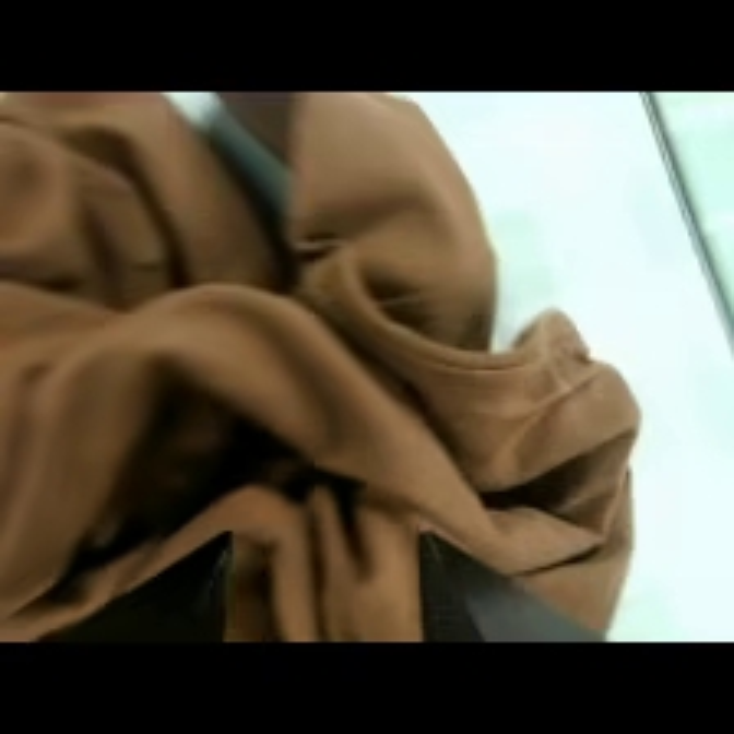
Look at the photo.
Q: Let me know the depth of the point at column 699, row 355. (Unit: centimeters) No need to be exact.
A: 31 centimeters
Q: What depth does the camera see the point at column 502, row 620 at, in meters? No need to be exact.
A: 0.14 meters
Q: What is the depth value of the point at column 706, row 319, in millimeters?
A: 317 millimeters
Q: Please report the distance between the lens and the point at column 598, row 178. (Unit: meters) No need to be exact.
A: 0.32 meters
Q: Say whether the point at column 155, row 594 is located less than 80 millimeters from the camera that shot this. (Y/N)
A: N
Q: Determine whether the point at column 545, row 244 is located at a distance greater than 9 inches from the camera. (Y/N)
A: Y
